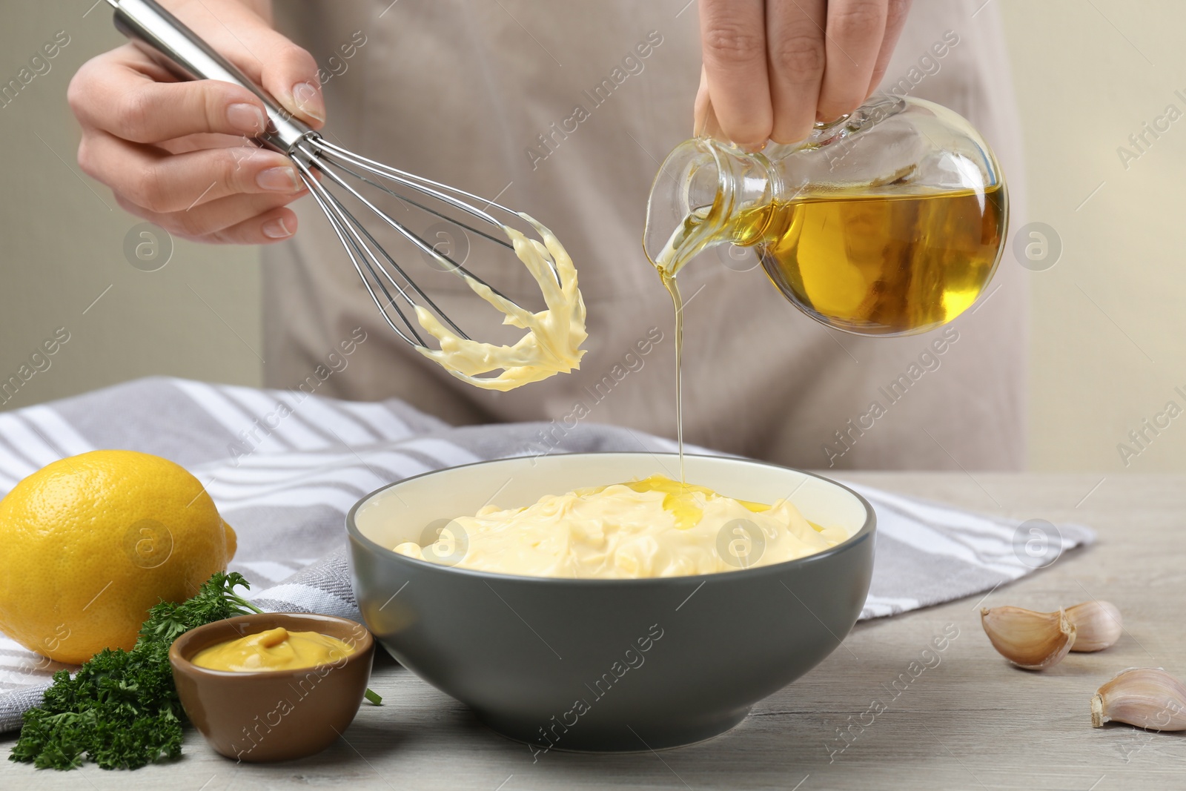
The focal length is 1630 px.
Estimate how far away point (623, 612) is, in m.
0.465
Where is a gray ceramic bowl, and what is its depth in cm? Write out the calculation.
Location: (606, 624)
Edges: (361, 603), (859, 613)
Size in the image = √((859 - 361)² + (613 - 603)²) = 498 px
Physical size ≈ 14.7 cm
Distance = focal length · physical size / size in the image = 1630 · 14.7 / 498 = 48.1 cm
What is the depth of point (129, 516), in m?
0.553
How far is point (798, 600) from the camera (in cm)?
48.0
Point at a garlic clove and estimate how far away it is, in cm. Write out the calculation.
Location: (1029, 636)
Edges: (980, 622), (1072, 644)
Size in the image = √((1072 - 980)² + (644 - 622)²) = 95 px
Physical size ≈ 3.3 cm
Distance = focal length · physical size / size in the image = 1630 · 3.3 / 95 = 56.6 cm
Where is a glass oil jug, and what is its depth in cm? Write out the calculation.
Location: (846, 216)
Edges: (650, 205), (1006, 223)
Size in the image = √((1006 - 650)² + (223 - 205)²) = 356 px
Physical size ≈ 12.3 cm
Distance = focal length · physical size / size in the image = 1630 · 12.3 / 356 = 56.3 cm
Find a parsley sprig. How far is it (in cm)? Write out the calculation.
Location: (124, 693)
Edges: (37, 766), (246, 581)
Size in the image = √((246 - 37)² + (766 - 581)²) = 279 px
Physical size ≈ 8.6 cm
Distance = focal length · physical size / size in the image = 1630 · 8.6 / 279 = 50.2 cm
